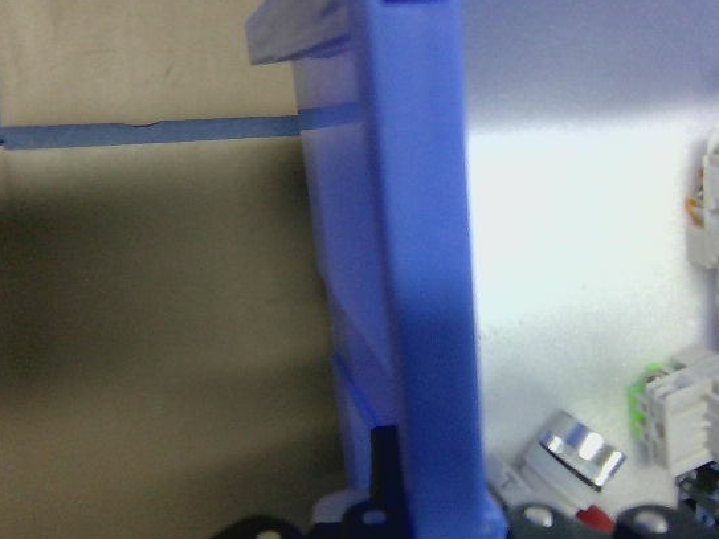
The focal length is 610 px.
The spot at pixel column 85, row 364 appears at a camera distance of 0.292 m.
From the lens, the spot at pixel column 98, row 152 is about 0.283 m away.
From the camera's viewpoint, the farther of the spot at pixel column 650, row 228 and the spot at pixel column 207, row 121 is the spot at pixel column 207, row 121.
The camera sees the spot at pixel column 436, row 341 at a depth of 0.089 m.
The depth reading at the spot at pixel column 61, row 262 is 0.284 m.
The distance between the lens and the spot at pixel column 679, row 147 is 0.211 m.
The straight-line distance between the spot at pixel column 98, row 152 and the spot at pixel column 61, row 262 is 0.054 m.
